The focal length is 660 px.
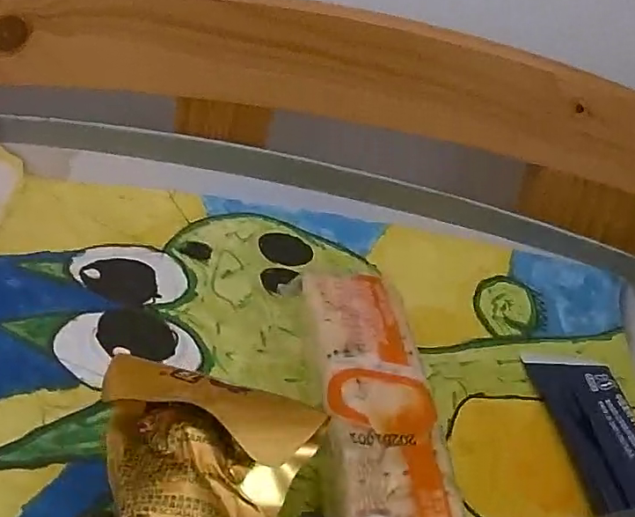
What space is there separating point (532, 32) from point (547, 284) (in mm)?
161

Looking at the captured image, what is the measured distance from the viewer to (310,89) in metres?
0.311

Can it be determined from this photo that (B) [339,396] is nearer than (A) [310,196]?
Yes

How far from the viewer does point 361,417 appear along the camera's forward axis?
0.188 meters

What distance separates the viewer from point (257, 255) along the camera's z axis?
0.296 metres

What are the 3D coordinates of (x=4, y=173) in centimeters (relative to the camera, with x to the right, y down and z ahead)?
(-15.2, -4.7, 29.6)

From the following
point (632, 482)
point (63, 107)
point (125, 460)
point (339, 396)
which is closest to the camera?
point (125, 460)

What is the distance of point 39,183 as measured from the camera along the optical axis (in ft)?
0.992

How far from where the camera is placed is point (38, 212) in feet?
0.943

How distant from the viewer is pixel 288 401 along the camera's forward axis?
164 millimetres

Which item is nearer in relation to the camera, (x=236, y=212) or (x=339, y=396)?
(x=339, y=396)

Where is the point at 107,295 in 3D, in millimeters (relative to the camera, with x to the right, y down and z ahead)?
(-84, 14, 254)

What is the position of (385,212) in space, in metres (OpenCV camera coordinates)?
(0.034, -0.023, 0.327)

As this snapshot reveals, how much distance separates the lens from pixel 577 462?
23.4cm

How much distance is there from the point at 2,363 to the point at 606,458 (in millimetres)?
233

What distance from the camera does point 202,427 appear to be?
15.2 cm

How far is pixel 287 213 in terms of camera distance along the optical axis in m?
0.320

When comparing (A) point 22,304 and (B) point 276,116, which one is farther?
(B) point 276,116

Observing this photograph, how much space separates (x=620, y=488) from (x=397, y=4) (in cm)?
27.8

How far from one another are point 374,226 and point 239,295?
0.085m

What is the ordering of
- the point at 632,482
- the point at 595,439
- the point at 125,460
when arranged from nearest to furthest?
the point at 125,460
the point at 632,482
the point at 595,439

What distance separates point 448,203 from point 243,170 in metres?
0.104

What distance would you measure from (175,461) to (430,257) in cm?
19.9
